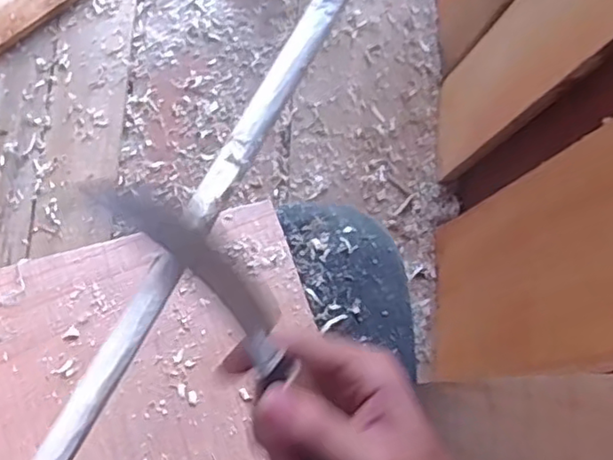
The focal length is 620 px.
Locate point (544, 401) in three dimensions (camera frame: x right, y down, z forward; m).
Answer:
(0.138, 0.107, 0.413)

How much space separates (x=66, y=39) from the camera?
673 mm

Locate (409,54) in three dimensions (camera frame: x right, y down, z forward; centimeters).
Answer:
(10.2, -18.9, 75.5)

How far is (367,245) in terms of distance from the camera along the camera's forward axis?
1.502 feet

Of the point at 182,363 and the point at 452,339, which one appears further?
the point at 452,339

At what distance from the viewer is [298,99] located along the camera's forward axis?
2.330 feet

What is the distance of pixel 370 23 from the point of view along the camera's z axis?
75.4 centimetres

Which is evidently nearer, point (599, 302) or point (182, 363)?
point (182, 363)

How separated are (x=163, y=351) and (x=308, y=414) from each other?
0.157 meters

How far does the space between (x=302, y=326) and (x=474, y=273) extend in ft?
0.802

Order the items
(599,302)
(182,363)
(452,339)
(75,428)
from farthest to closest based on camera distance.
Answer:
(452,339) > (599,302) > (182,363) > (75,428)

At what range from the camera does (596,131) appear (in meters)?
0.485

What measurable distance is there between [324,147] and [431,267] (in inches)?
6.57

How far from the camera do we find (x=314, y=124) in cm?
70.5

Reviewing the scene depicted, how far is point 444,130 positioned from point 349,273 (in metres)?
0.320

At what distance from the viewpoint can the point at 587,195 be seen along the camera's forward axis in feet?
1.606

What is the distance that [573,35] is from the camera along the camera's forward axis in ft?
1.709

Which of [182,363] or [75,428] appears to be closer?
[75,428]

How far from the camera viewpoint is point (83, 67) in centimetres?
66.9

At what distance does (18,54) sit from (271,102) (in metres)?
0.517

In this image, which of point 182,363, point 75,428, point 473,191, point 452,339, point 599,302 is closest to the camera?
point 75,428

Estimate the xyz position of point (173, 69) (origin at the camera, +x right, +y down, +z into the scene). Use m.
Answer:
(-0.152, -0.177, 0.694)

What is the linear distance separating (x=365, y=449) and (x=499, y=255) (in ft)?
1.143
